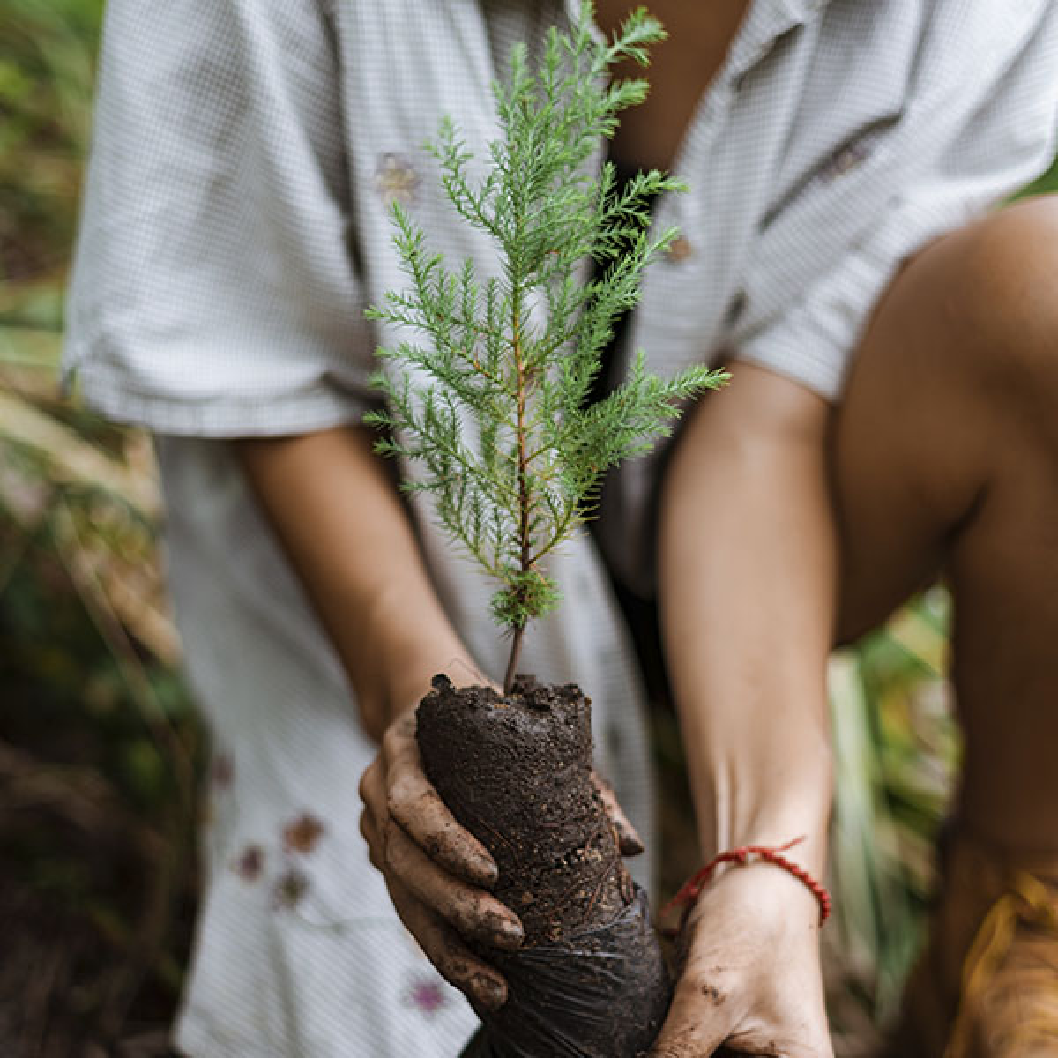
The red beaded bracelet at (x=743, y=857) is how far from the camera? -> 0.680 m
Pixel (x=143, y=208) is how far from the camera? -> 0.754 m
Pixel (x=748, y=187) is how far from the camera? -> 0.772 m
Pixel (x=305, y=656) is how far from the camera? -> 0.854 m
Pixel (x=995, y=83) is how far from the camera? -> 0.784 m
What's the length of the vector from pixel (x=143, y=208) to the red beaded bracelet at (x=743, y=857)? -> 0.370 m
